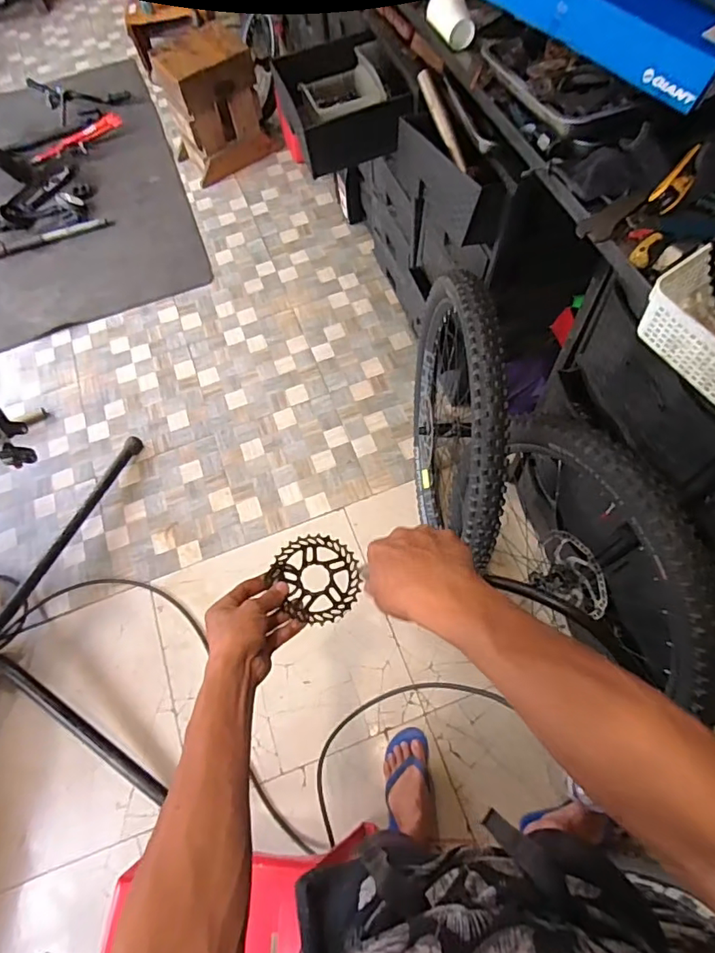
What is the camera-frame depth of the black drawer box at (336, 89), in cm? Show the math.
Edge pixels: (288, 123), (406, 84)
Physical size parallel to the image plane ≈ 30.7 cm
Size in the image = sqrt((406 - 288)^2 + (123 - 84)^2) = 124 px
Focal length ≈ 520 px
Depth = focal length * physical size / size in the image = 520 * 30.7 / 124 = 128.7 cm
